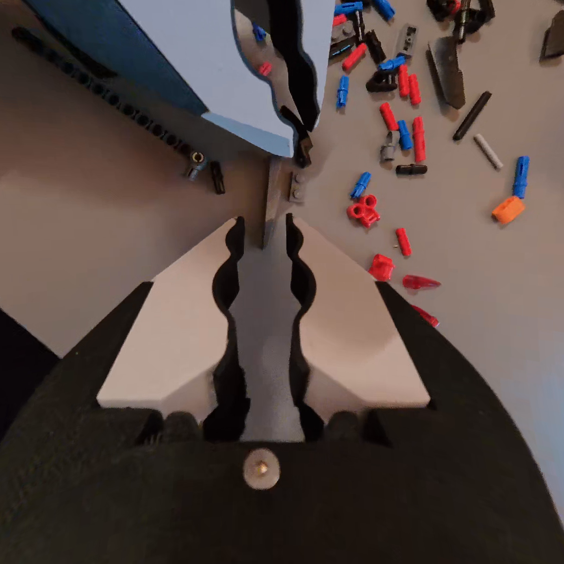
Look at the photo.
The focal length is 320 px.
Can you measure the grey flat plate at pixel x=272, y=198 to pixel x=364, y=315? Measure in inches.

Looks like 3.8 in.

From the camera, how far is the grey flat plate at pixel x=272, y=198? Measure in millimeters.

Approximately 161 mm.

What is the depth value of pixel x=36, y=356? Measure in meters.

0.287 m from the camera.

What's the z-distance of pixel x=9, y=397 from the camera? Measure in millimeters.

282 mm.

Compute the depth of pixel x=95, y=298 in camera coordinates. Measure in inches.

I'd say 6.2 in.

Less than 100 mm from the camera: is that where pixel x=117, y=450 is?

yes

